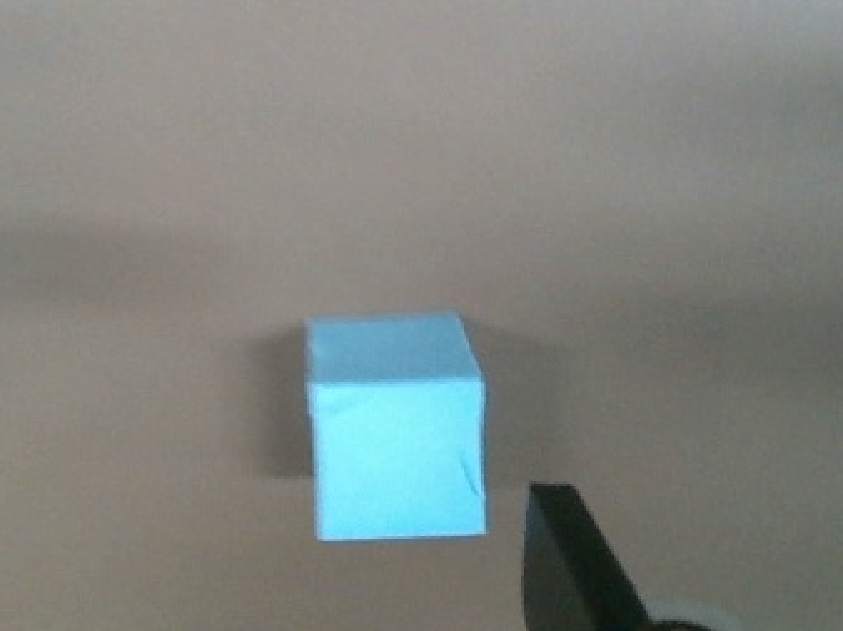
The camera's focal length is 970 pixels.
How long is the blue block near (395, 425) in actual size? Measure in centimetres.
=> 7.9 centimetres
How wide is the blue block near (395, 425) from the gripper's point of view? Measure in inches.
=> 2.2 inches
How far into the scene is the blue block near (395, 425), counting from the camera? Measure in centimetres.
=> 30.7 centimetres
